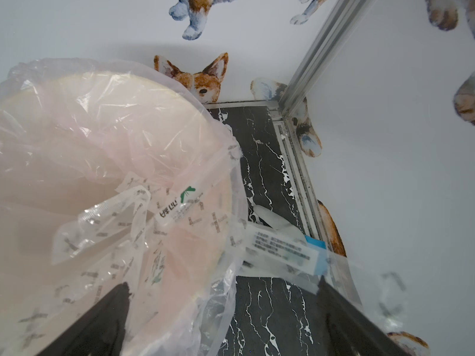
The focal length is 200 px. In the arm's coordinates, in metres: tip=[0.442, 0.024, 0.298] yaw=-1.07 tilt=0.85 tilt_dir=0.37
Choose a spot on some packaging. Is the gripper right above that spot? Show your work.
Packaging: at (174, 212)
Spot straight below the gripper: (215, 286)
Error right in the picture ≈ -0.032 m
Error up in the picture ≈ 0.046 m
Picture right, in the arm's axes = (cos(yaw), sin(yaw)) = (cos(-1.07), sin(-1.07)) = (0.480, -0.877)
Picture up, in the arm's axes = (-sin(yaw), cos(yaw)) = (0.877, 0.480)
Move = error right * picture right + error up * picture up = -0.032 * (0.480, -0.877) + 0.046 * (0.877, 0.480) = (0.025, 0.050) m
New position = tip + move = (0.442, 0.024) + (0.025, 0.050) = (0.467, 0.074) m
Length of the move = sqrt(0.025^2 + 0.050^2) = 0.056 m
Lined up (within 0.02 m)? 0.056 >= 0.02, so no
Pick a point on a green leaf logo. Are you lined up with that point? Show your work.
Green leaf logo: at (188, 193)
Spot straight below the gripper: (215, 286)
Error right in the picture ≈ -0.022 m
Error up in the picture ≈ 0.060 m
Picture right, in the arm's axes = (cos(yaw), sin(yaw)) = (cos(-1.07), sin(-1.07)) = (0.480, -0.877)
Picture up, in the arm's axes = (-sin(yaw), cos(yaw)) = (0.877, 0.480)
Move = error right * picture right + error up * picture up = -0.022 * (0.480, -0.877) + 0.060 * (0.877, 0.480) = (0.042, 0.048) m
New position = tip + move = (0.442, 0.024) + (0.042, 0.048) = (0.484, 0.072) m
Length of the move = sqrt(0.042^2 + 0.048^2) = 0.064 m
Lined up (within 0.02 m)? 0.064 >= 0.02, so no
